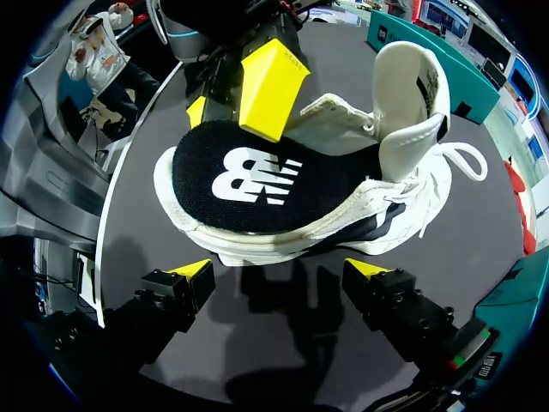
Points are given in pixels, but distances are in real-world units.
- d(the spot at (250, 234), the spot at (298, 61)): 9.4 centimeters
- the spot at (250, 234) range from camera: 10.0 centimeters
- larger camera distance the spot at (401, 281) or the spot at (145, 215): The spot at (145, 215)
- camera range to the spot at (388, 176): 8.3 centimeters
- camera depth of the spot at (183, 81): 34.9 centimeters
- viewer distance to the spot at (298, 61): 6.8 centimeters
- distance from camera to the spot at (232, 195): 9.0 centimeters
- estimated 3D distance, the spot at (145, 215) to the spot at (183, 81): 35.1 centimeters
